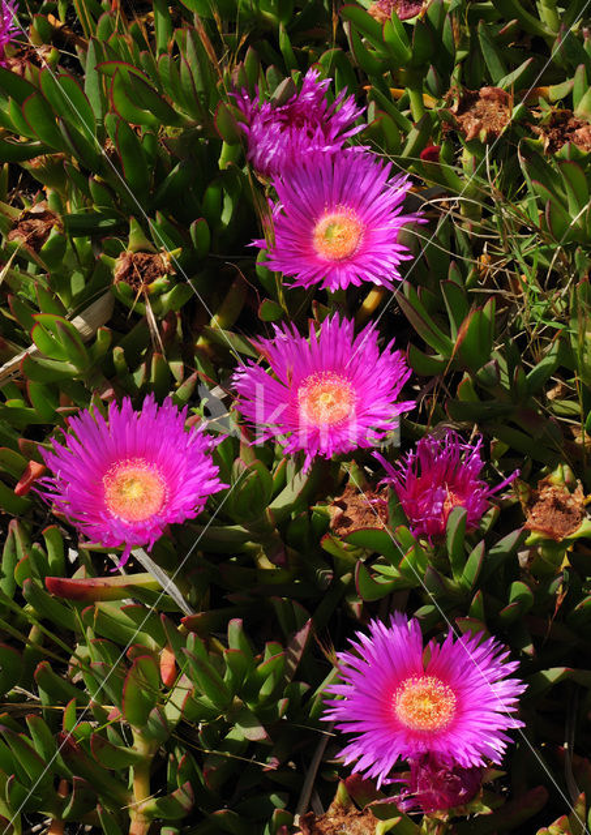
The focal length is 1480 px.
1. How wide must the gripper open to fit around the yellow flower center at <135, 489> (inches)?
About 1.1 inches, judging by the image.
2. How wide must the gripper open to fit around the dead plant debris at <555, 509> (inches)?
About 1.1 inches, judging by the image.
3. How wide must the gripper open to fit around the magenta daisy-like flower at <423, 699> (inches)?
About 3.1 inches, judging by the image.
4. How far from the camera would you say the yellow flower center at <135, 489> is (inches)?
Around 25.5 inches.
